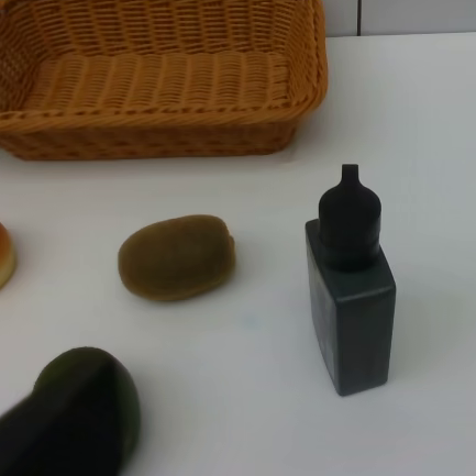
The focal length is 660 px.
> How far is the dark rectangular pump bottle at pixel (x=350, y=300) beyond where the jaws currently end, along the gripper axis? A rough figure will do. Tell me briefly.
About 19 cm.
